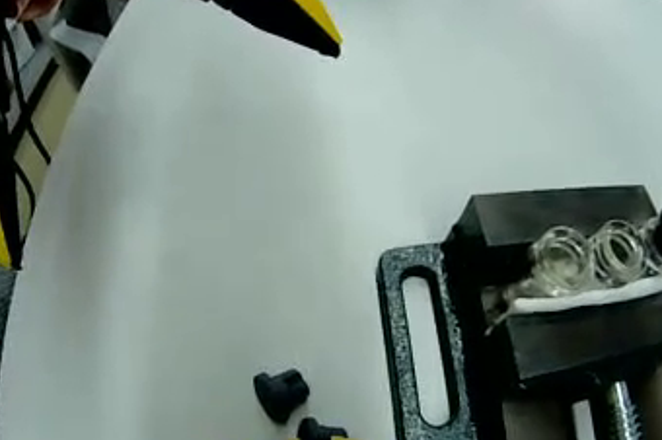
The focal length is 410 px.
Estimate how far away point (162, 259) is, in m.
0.176
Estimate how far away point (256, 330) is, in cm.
15.7
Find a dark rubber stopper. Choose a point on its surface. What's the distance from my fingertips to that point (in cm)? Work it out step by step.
Where the fingertips would meet: at (318, 433), depth ≈ 12.5 cm
Dark rubber stopper: at (281, 394), depth ≈ 13.2 cm
Ahead = object depth - fingertip depth = 13.2 - 12.5 = 0.7 cm
Right of the fingertips ≈ -1.3 cm
Down from the fingertips ≈ -1.2 cm
Total distance = sqrt(ahead^2 + right^2 + down^2) = sqrt(0.7^2 + (-1.3)^2 + (-1.2)^2) = 1.9 cm
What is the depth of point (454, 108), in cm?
20.6
